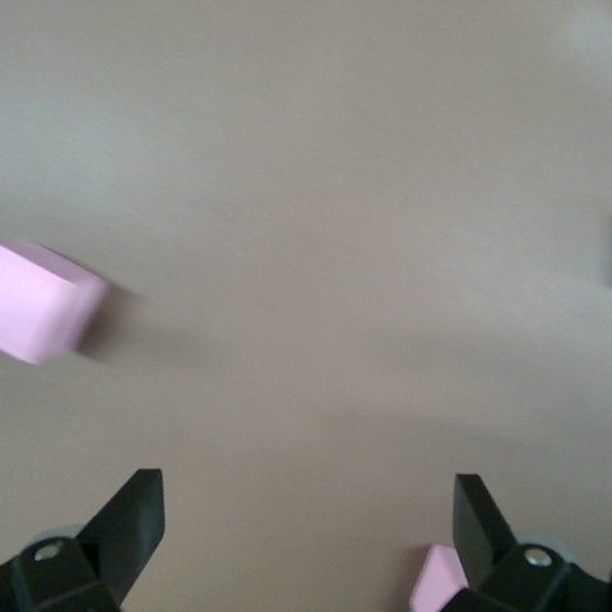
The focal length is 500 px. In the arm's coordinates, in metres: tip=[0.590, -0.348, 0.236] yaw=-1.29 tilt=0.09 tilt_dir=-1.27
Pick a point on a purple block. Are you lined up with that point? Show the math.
Purple block: pixel (443, 579)
Going straight down, the gripper lands at: (302, 362)
Gap right in the image: about 0.112 m
Gap up in the image: about -0.182 m
Image right, in the arm's axes = (cos(yaw), sin(yaw)) = (cos(-1.29), sin(-1.29)) = (0.277, -0.961)
Image up, in the arm's axes = (-sin(yaw), cos(yaw)) = (0.961, 0.277)
Move = gap right * image right + gap up * image up = 0.112 * (0.277, -0.961) + (-0.182) * (0.961, 0.277) = (-0.144, -0.158) m
Target = tip + move = (0.590, -0.348) + (-0.144, -0.158) = (0.446, -0.506) m
Distance to move = sqrt((-0.144)^2 + (-0.158)^2) = 0.214 m
Lined up (within 0.02 m)? 0.214 >= 0.02, so no
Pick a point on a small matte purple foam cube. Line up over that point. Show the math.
Small matte purple foam cube: pixel (21, 298)
Going straight down, the gripper lands at: (302, 362)
Gap right in the image: about -0.185 m
Gap up in the image: about 0.059 m
Image right, in the arm's axes = (cos(yaw), sin(yaw)) = (cos(-1.29), sin(-1.29)) = (0.277, -0.961)
Image up, in the arm's axes = (-sin(yaw), cos(yaw)) = (0.961, 0.277)
Move = gap right * image right + gap up * image up = -0.185 * (0.277, -0.961) + 0.059 * (0.961, 0.277) = (0.005, 0.194) m
Target = tip + move = (0.590, -0.348) + (0.005, 0.194) = (0.595, -0.154) m
Distance to move = sqrt(0.005^2 + 0.194^2) = 0.194 m
Lined up before the move (within 0.02 m)? 0.194 >= 0.02, so no
